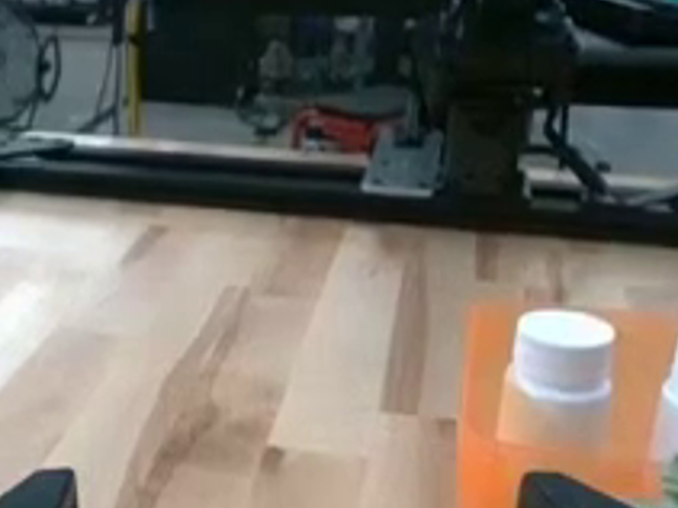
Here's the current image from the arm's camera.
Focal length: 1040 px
Prompt: Is the spot at (59, 98) farther from the camera than the spot at (512, 229), or is it the other way around?
Response: the spot at (59, 98)

Prompt: Is the spot at (229, 381) farther from the camera than the spot at (422, 210), or is it the other way around?
Response: the spot at (422, 210)

Prompt: Is the spot at (663, 155) farther from the camera than the spot at (56, 43), or is it the other way around?
Response: the spot at (56, 43)

Prompt: Has the spot at (345, 323) got more than 29 cm of space between it and the camera? Return a boolean.
Response: true

Prompt: What distance is there between the spot at (422, 210) and the spot at (512, 229), in cm? Round it.
Response: 6 cm

